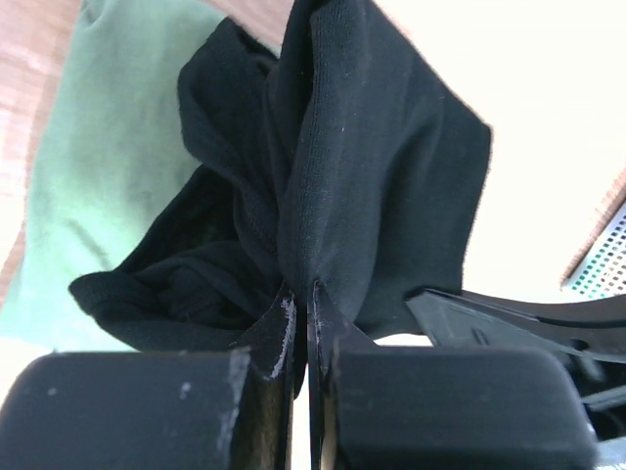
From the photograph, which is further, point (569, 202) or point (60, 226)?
point (569, 202)

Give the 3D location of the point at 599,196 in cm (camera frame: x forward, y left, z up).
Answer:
(57.4, -43.1, 6.2)

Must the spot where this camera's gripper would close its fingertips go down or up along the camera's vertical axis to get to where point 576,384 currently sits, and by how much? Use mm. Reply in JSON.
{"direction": "down", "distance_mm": 54}

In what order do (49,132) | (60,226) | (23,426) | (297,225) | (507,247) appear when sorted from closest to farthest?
(23,426)
(297,225)
(49,132)
(60,226)
(507,247)

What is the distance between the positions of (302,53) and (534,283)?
58.8 cm

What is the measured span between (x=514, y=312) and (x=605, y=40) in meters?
0.398

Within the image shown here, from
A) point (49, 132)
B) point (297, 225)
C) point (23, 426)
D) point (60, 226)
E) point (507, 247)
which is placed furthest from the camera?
point (507, 247)

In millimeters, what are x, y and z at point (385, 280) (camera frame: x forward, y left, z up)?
(210, -39, -24)

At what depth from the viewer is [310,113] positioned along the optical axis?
0.445 ft

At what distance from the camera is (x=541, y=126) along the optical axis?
16.73 inches

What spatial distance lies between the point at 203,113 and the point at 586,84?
0.450m

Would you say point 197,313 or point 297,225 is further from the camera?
point 197,313

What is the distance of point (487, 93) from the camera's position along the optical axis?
360mm

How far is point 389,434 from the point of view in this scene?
3.0 cm

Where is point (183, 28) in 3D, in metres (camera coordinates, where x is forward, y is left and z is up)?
(0.198, 0.068, 0.108)

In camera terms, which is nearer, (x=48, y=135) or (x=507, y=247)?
(x=48, y=135)

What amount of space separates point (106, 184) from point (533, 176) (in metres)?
0.459

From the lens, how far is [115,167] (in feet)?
0.683

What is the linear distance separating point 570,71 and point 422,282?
0.358 metres

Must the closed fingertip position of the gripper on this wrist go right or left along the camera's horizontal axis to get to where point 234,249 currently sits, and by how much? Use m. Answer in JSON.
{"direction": "left", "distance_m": 0.038}

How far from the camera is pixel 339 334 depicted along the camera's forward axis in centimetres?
8.8

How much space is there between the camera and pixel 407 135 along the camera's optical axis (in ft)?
0.666

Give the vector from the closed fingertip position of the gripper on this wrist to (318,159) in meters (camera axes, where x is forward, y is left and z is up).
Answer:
(-0.016, -0.005, 0.045)

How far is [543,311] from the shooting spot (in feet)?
0.657

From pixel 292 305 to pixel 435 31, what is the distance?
0.927 ft

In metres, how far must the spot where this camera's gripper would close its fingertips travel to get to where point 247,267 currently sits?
0.057

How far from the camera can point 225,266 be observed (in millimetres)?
200
